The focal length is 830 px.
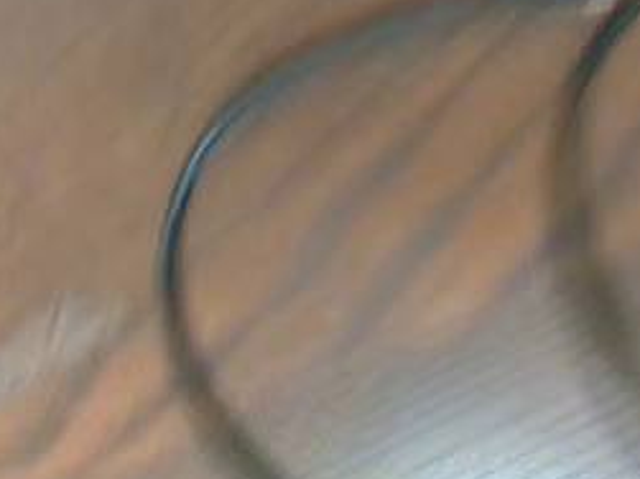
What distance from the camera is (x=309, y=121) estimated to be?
226 mm

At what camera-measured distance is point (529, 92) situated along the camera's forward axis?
0.203m

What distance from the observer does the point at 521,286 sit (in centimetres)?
20.8

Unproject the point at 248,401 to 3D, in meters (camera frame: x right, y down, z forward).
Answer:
(-0.020, 0.047, 0.240)

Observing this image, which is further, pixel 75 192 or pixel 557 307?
pixel 75 192

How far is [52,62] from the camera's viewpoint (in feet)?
0.842

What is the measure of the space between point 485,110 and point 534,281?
0.045 m

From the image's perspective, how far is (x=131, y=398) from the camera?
0.255 metres

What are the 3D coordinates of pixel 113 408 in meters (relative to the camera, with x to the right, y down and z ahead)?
(-0.064, 0.053, 0.258)

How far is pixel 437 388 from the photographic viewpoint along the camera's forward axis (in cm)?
21.8

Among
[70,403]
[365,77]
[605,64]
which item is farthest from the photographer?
[70,403]

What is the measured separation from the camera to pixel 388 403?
223 millimetres

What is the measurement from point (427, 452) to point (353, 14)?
118 mm

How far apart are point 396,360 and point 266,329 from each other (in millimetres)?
39

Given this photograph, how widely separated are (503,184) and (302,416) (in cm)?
8.6

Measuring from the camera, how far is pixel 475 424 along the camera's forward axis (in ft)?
0.705

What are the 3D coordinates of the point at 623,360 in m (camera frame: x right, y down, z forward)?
(0.074, 0.030, 0.199)

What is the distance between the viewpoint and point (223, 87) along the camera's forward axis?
23.5 centimetres

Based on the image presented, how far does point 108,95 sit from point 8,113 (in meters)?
0.038

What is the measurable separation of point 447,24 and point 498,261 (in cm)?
6.1

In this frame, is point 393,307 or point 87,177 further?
point 87,177

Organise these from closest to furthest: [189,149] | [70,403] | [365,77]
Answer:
[365,77] → [189,149] → [70,403]
